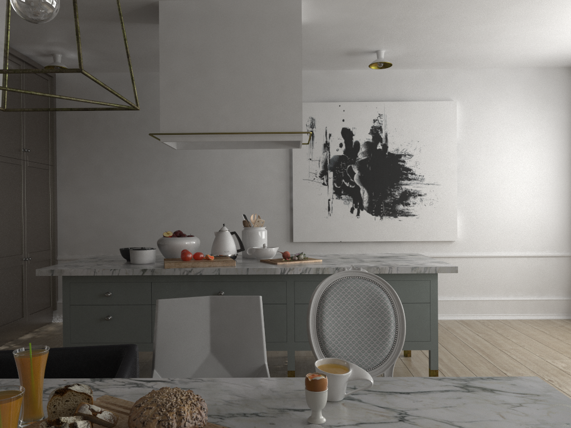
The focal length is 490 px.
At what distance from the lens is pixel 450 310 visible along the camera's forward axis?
4678 millimetres

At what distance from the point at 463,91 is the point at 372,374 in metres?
3.67

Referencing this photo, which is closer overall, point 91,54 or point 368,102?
point 91,54

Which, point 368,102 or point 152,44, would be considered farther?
point 368,102

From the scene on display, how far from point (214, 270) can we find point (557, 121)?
3728 millimetres

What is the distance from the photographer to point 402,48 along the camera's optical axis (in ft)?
13.4

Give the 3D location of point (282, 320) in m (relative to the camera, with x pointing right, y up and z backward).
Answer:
(-0.01, -0.62, -2.85)

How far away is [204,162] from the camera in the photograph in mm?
4713

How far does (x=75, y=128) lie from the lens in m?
4.73

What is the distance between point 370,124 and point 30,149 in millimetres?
3054

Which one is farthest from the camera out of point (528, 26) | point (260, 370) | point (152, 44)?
point (152, 44)

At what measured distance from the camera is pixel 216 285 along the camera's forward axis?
285 cm

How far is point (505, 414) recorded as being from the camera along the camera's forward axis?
110 centimetres

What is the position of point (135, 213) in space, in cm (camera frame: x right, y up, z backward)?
(-144, 0, -472)

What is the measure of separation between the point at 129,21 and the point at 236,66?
95 cm

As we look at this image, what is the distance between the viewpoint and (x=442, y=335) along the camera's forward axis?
4.09 m

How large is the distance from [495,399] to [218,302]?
0.94 m

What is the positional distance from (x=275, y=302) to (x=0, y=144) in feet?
8.59

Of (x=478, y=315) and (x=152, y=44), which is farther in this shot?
(x=478, y=315)

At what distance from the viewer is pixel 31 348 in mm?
1086

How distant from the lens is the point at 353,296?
5.95 feet

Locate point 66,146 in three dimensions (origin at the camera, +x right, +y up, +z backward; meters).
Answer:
(-2.10, 0.65, -4.73)

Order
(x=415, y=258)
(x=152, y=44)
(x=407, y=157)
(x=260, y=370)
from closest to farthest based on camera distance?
1. (x=260, y=370)
2. (x=415, y=258)
3. (x=152, y=44)
4. (x=407, y=157)
